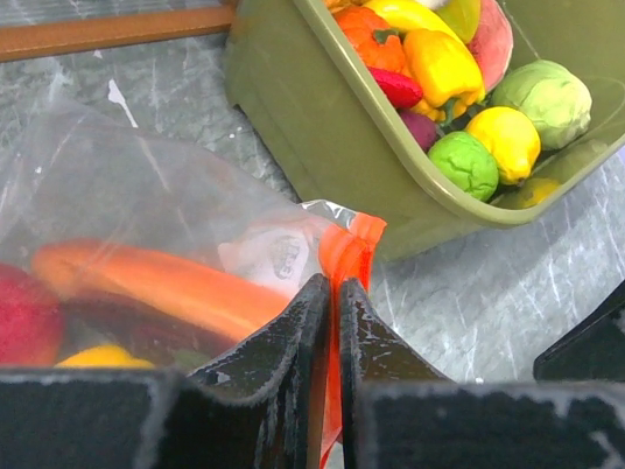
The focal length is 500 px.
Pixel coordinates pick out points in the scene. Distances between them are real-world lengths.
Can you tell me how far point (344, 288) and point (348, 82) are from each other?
19.0cm

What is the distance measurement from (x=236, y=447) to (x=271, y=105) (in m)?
0.34

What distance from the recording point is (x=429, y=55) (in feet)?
1.44

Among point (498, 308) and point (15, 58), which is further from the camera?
point (498, 308)

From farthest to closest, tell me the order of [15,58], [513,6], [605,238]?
1. [605,238]
2. [513,6]
3. [15,58]

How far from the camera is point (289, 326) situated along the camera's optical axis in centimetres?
10.3

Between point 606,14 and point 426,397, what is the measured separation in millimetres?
582

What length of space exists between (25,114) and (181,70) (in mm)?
122

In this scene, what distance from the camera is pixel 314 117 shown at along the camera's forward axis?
33.4 centimetres

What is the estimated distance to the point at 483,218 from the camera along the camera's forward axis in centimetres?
27.7

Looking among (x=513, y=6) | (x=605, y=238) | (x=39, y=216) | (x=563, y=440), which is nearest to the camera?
(x=563, y=440)

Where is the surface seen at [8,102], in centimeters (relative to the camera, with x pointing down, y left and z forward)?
(-9.1, 20.7, 35.9)

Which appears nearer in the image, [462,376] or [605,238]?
[462,376]

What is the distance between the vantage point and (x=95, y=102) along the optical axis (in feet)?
1.26

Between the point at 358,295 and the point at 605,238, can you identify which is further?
the point at 605,238

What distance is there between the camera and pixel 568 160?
0.43m

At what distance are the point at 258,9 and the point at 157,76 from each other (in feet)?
0.40

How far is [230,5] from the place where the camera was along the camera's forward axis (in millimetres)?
452

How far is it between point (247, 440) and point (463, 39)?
1.744ft

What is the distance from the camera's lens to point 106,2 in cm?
41.4

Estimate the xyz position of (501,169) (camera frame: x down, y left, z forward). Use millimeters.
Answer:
(-56, -164, 421)

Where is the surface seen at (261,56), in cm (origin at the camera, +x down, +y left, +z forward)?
(-12.3, 3.5, 35.1)

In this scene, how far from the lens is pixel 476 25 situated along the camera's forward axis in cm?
50.3
